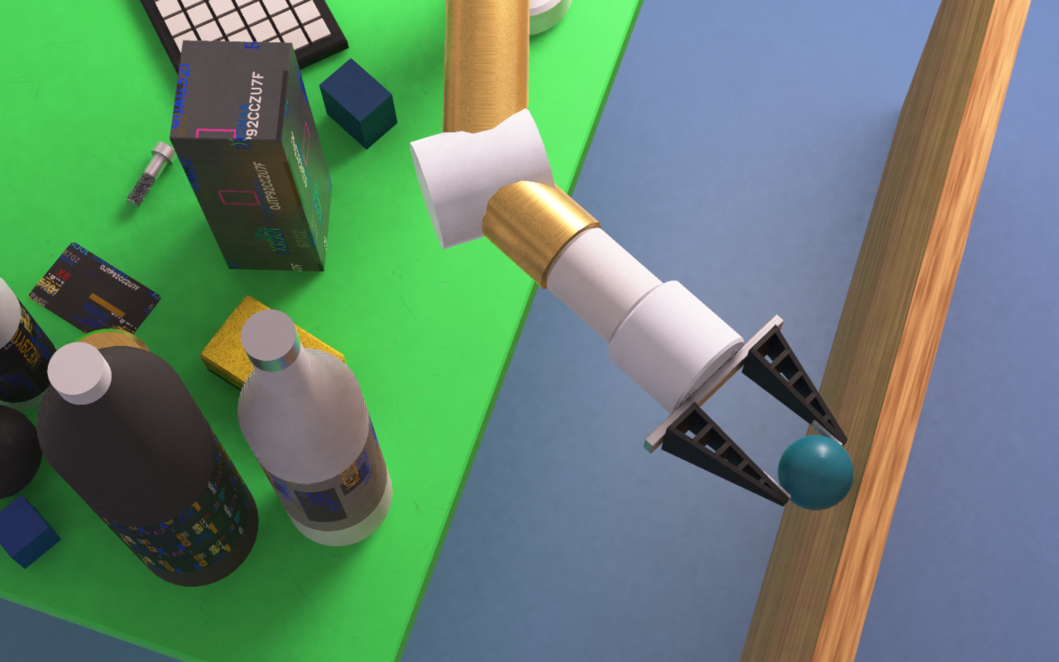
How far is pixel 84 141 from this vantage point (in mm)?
1290

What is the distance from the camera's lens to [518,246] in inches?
36.33

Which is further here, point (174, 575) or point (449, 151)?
point (174, 575)

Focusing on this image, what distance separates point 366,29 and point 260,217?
0.24 m

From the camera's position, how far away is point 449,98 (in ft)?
3.12

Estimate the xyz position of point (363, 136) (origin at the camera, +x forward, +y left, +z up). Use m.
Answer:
(1.262, 0.126, 0.148)

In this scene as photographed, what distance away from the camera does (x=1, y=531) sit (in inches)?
44.87

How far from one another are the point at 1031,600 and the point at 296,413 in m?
1.09

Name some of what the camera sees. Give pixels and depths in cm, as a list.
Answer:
- card (93, 293): 124.0 cm
- box (253, 153): 107.3 cm

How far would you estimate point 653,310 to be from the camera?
88.9cm

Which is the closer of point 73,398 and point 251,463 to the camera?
point 73,398

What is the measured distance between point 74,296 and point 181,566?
252mm

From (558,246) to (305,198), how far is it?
30.0 centimetres

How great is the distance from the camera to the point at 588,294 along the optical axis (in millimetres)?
907

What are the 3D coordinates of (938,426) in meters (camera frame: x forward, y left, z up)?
(1.855, -0.457, -0.107)

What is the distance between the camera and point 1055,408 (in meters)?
1.86

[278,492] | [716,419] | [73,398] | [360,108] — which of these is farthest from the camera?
[716,419]

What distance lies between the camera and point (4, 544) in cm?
113.6
